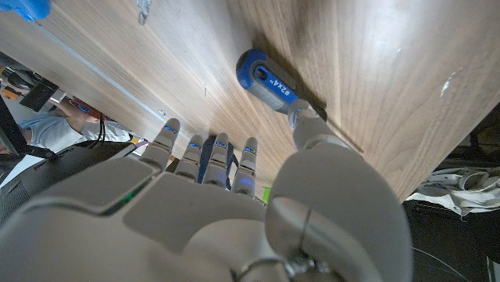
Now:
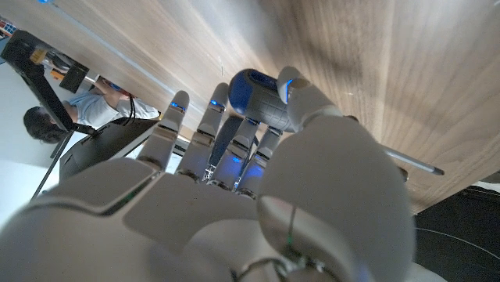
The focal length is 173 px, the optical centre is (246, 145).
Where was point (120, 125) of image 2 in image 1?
[86, 148]
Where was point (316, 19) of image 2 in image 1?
[285, 52]
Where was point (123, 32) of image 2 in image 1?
[109, 52]
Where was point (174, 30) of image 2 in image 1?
[163, 53]
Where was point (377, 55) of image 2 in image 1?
[331, 81]
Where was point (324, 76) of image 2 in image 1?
hidden
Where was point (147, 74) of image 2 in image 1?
[127, 94]
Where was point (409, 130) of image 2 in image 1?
[362, 143]
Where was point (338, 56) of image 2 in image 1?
[303, 81]
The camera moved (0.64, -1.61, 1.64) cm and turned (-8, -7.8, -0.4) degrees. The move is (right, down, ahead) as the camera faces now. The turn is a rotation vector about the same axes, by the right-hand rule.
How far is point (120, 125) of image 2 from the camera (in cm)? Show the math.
Match in image 1: (86, 148)
Lens distortion: small
With the camera's turn undone = (86, 148) rotated by (8, 7.8, 0.4) degrees = (124, 124)
Parallax in x = 124 - 120 = 4 px, too small to triangulate
Depth by eye ~ 77.7 cm
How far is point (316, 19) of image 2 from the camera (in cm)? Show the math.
Match in image 1: (285, 52)
Lens distortion: small, but non-square pixels can throw off triangulation
Depth by eye ~ 11.8 cm
